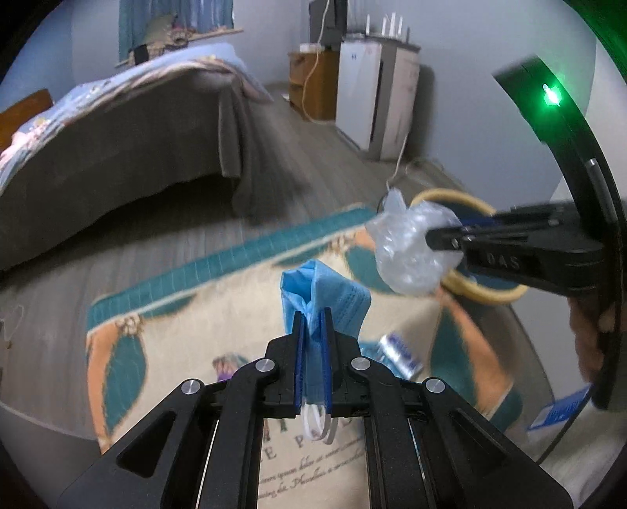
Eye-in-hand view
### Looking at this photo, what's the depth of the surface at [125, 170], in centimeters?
Roughly 54.0cm.

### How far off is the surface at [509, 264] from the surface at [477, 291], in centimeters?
Roughly 23.4cm.

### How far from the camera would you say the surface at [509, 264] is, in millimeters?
Roughly 80mm.

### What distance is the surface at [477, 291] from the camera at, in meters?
Roughly 0.267m.

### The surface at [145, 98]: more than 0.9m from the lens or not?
No.

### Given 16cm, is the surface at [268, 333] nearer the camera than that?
No.

